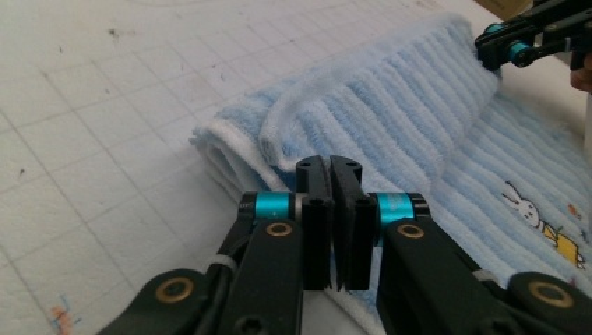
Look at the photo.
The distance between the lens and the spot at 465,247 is 150 millimeters.
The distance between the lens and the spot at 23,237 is 93 millimeters.
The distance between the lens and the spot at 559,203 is 206 millimeters.
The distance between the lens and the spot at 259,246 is 65 millimeters.
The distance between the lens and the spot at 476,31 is 371 millimeters.
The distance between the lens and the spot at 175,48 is 166 millimeters.
